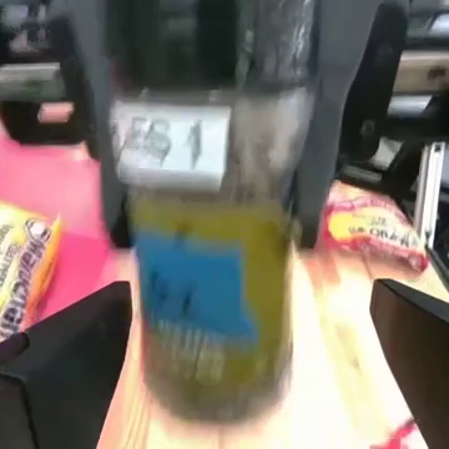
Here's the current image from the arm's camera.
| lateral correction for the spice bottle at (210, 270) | Left by 1.2 centimetres |
